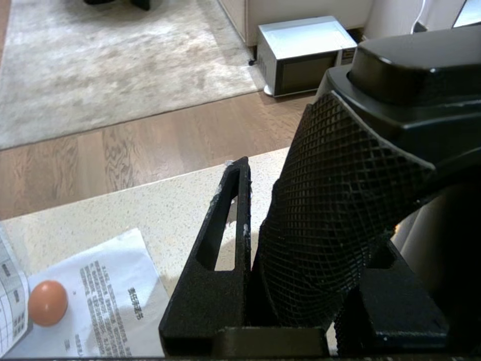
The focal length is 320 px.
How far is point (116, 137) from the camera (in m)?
1.827
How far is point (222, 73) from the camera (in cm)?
217.1
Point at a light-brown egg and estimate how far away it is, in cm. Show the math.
Location: (47, 299)
Endpoints: (47, 280), (47, 326)
Size in pixels = 326 − 280 = 46 px
Physical size ≈ 5.8 cm
Depth = focal length × physical size ÷ size in pixels = 320 × 5.8 ÷ 46 = 40.3 cm
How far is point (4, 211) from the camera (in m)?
1.542
